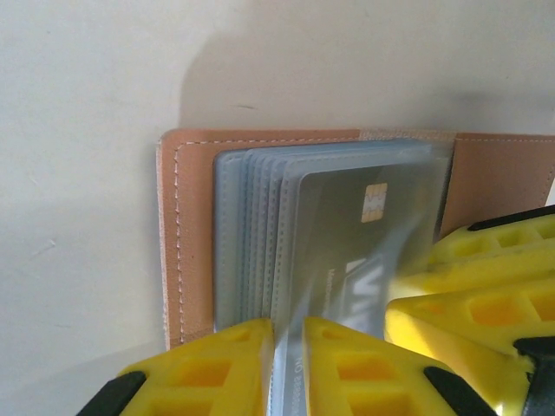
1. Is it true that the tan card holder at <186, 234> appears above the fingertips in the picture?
Yes.
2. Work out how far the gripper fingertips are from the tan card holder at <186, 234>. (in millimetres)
Roughly 39 mm.
